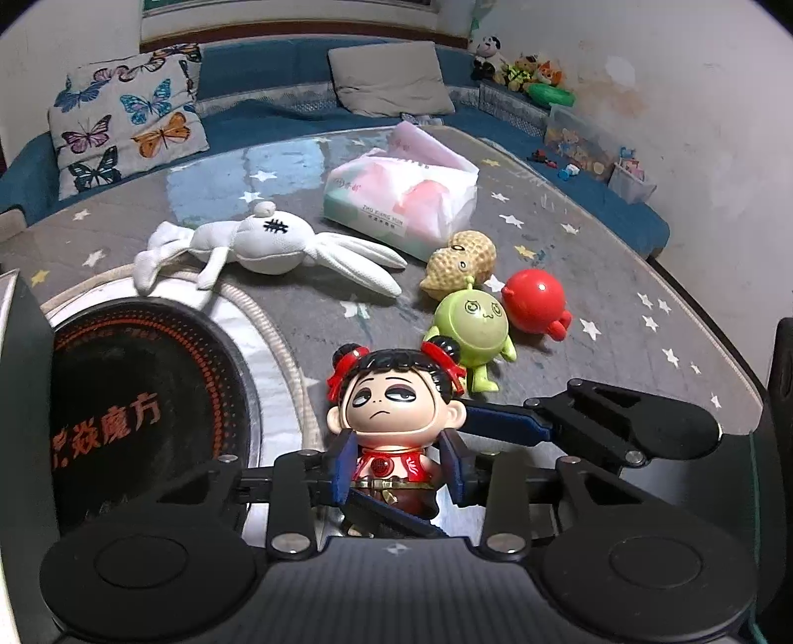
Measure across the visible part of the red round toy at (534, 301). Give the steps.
Physical size ~ 5.0 cm
Edges: (525, 269), (545, 335)
Size in the image = sqrt((545 - 525)**2 + (335 - 269)**2) = 69 px
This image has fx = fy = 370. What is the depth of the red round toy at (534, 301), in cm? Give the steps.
Distance from the camera = focal length * physical size / size in the image = 370 * 5.0 / 69 = 26.8 cm
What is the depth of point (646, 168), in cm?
141.3
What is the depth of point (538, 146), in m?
1.55
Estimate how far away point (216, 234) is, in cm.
24.5
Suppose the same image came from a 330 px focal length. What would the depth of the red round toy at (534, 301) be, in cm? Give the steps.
Distance from the camera = focal length * physical size / size in the image = 330 * 5.0 / 69 = 23.9 cm
